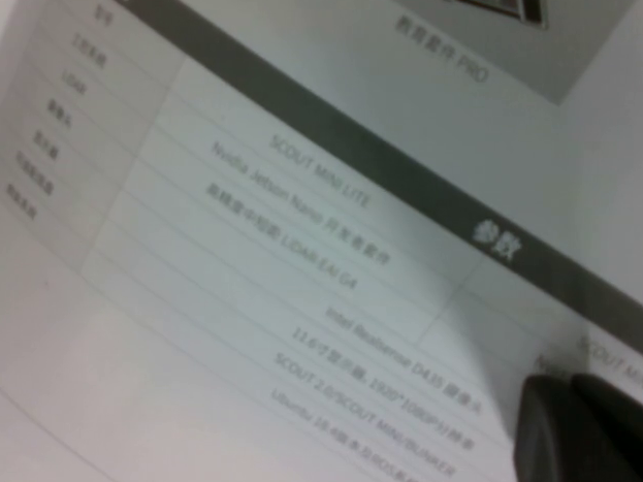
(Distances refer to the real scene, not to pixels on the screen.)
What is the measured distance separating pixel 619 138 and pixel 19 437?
0.488 ft

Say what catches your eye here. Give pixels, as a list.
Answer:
- dark header bar [353,148]

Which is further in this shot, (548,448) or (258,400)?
(258,400)

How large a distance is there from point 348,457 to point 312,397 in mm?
15

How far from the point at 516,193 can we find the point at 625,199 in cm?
1.8

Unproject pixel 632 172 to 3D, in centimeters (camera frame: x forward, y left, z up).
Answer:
(11.1, -5.4, 1.2)

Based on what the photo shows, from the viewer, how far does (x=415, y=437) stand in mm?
127

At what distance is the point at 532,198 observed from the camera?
0.115m

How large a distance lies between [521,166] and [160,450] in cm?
10.0

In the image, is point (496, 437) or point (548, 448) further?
point (496, 437)

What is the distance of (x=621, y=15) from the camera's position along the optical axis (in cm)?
10.8

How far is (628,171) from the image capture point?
111mm

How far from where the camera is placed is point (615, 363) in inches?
4.57

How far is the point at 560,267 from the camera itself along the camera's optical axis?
0.380 ft

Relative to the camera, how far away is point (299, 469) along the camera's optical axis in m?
0.135

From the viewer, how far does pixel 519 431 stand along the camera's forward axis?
11.7 cm

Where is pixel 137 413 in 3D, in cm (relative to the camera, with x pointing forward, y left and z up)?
(14.3, 4.2, -3.9)
